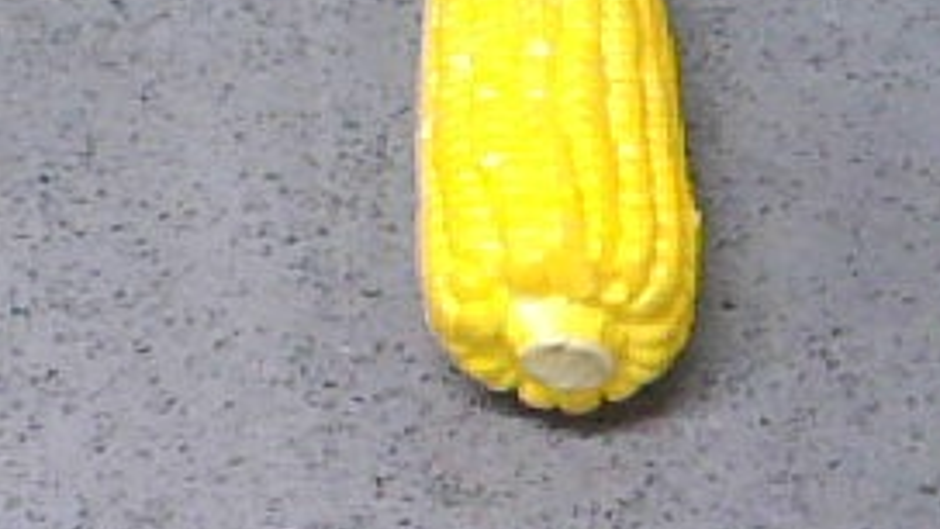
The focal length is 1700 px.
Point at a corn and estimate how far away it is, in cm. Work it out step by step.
Location: (554, 164)
Edge pixels: (424, 92), (676, 84)
Apparent span = √((676 - 424)² + (92 - 84)²) = 252 px
Physical span ≈ 4.7 cm
Depth = focal length · physical span / apparent span = 1700 · 4.7 / 252 = 31.7 cm
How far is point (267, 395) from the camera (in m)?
0.329
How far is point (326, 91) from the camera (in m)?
0.381
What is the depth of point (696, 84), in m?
0.378
